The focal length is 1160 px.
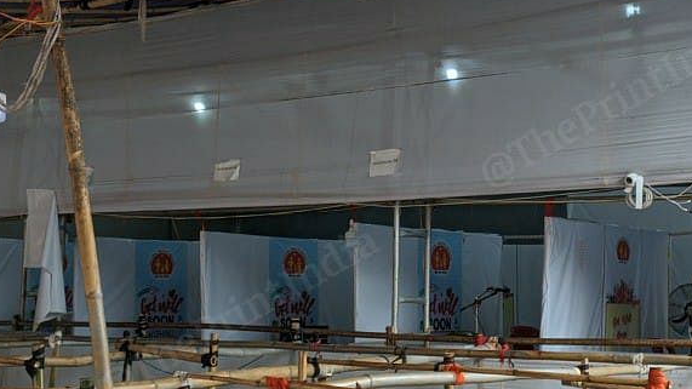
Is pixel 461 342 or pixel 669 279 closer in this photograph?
pixel 461 342

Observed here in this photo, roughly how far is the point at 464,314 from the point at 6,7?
18.4 feet

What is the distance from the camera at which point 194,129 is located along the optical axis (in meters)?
11.4

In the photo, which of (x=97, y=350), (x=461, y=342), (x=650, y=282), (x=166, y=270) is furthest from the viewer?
(x=166, y=270)

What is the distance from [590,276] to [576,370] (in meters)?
1.95

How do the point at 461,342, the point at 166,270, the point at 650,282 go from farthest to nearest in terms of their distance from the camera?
the point at 166,270, the point at 650,282, the point at 461,342

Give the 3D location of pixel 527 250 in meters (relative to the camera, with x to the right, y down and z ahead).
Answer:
(2.15, 0.66, 13.57)

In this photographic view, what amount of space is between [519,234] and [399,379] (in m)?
7.71

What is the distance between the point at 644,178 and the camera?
8257 mm

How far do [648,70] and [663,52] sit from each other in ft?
0.54

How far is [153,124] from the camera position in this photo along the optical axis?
11677mm

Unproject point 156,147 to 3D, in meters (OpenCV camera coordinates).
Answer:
(-1.85, -0.46, 11.61)

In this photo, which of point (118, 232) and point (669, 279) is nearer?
point (669, 279)

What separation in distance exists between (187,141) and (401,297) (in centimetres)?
265

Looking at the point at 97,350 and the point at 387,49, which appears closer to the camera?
the point at 97,350

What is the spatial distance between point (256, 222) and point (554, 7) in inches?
279

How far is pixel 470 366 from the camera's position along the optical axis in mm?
8649

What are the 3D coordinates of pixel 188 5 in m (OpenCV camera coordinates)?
(-1.52, -1.83, 11.48)

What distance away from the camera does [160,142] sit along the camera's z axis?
1159 cm

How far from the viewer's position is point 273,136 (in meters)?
10.7

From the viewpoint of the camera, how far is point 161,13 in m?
11.7

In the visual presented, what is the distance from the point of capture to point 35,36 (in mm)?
12720

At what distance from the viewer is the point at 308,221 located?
14.7m
